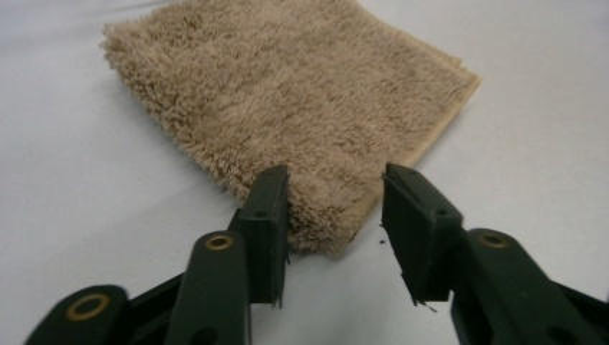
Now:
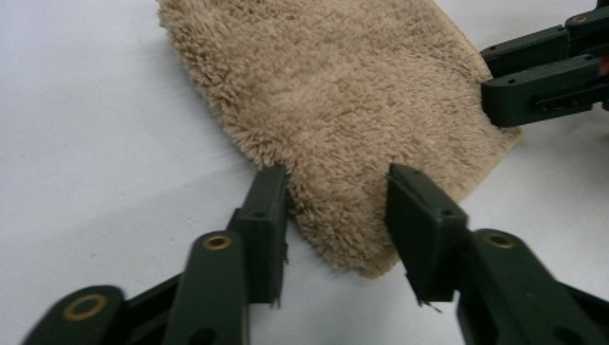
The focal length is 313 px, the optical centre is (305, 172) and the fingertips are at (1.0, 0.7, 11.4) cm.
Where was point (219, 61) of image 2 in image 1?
[167, 88]
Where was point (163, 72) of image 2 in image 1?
[117, 107]
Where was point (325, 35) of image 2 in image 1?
[262, 44]
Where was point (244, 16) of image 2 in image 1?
[184, 43]
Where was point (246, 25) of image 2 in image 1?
[187, 51]
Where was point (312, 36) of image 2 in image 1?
[250, 48]
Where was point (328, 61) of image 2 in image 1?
[268, 68]
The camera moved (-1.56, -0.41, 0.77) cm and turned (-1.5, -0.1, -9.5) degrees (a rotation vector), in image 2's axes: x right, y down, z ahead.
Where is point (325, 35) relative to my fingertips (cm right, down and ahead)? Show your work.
Same point in image 1: (262, 44)
Lens distortion: small
With the camera's turn undone = (262, 44) rotated by (1.5, 0.1, 9.5) degrees = (285, 29)
Parallax in x = 285 − 325 = -40 px
Pixels from centre = 285 − 305 = -20 px
Depth = (focal length × move right − pixels from centre × move ahead) ÷ parallax = (313 × (-1.56) − (-20) × 0.77) ÷ (-40) = (-488.28 − (-15.4)) ÷ (-40) = -472.88 ÷ (-40) = 11.8 cm
Right of the camera = (x − centre x) × depth ÷ focal length = (325 − 305) × 11.8 ÷ 313 = 0.8 cm
Down from the camera = (y − centre y) × depth ÷ focal length = (35 − 172) × 11.8 ÷ 313 = -5.2 cm
From the fingertips = (right, down, depth) − fingertips = (0.8, -5.2, 11.8) − (1.0, 0.7, 11.4) = (-0.2, -5.9, 0.4) cm
Between the fingers? no
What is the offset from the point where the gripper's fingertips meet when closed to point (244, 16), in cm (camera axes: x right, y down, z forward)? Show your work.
Same point in image 1: (184, 43)
Lens distortion: small
With the camera's turn undone = (184, 43) rotated by (1.5, 0.1, 9.5) degrees = (207, 15)
Parallax in x = 207 − 244 = -37 px
Pixels from centre = 207 − 305 = -98 px
Depth = (focal length × move right − pixels from centre × move ahead) ÷ parallax = (313 × (-1.56) − (-98) × 0.77) ÷ (-37) = (-488.28 − (-75.46)) ÷ (-37) = -412.82 ÷ (-37) = 11.2 cm
Right of the camera = (x − centre x) × depth ÷ focal length = (244 − 305) × 11.2 ÷ 313 = -2.2 cm
Down from the camera = (y − centre y) × depth ÷ focal length = (16 − 172) × 11.2 ÷ 313 = -5.6 cm
From the fingertips = (right, down, depth) − fingertips = (-2.2, -5.6, 11.2) − (1.0, 0.7, 11.4) = (-3.2, -6.3, -0.2) cm
Between the fingers? no
